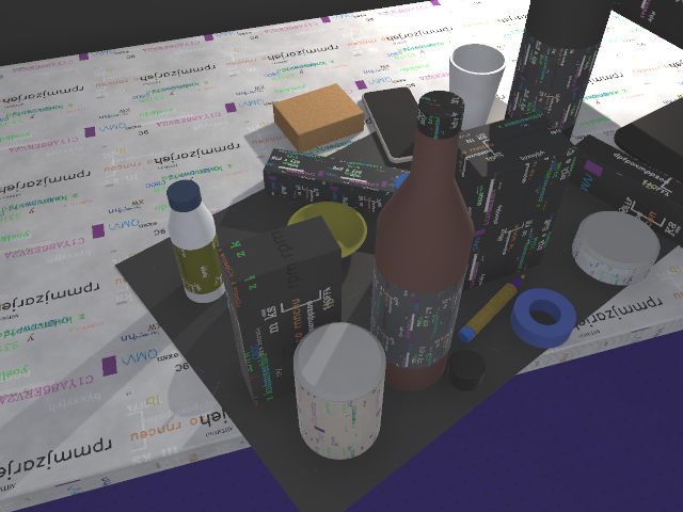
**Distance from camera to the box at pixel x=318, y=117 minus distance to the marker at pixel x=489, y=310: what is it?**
7.2 inches.

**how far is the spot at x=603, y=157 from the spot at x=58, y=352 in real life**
25.0 inches.

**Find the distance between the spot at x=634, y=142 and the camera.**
34.3 inches.

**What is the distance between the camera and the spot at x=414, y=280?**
20.5 inches.

